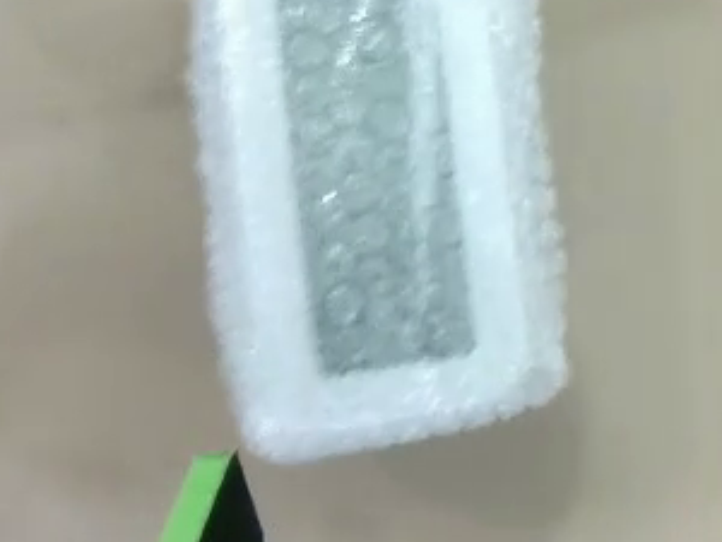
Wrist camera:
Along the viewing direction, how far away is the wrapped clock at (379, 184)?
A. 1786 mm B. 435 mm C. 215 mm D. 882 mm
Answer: C
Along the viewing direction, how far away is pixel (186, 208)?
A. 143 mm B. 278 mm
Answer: B
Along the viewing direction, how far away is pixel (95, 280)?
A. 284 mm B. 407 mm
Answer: A
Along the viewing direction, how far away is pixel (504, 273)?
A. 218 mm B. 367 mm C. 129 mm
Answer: A
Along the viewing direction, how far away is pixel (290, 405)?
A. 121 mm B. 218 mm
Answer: B
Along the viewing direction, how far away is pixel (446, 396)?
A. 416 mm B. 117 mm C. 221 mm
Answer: C
